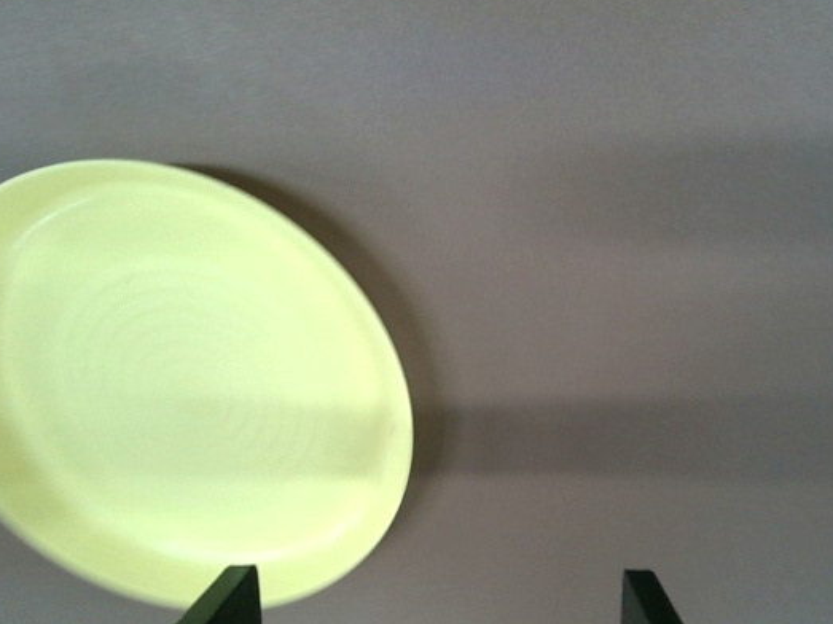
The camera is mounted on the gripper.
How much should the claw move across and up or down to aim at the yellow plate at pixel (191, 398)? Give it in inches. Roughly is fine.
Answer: The lateral and vertical move bringing the gripper in line with the yellow plate is 4 inches to the left and 1 inch up.
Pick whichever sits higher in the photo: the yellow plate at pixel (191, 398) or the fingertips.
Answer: The yellow plate at pixel (191, 398) is higher in the photo.
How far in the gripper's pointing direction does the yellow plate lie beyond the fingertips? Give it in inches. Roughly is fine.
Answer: The forward distance from the fingertips along the gripper's axis to the yellow plate is 3 inches.
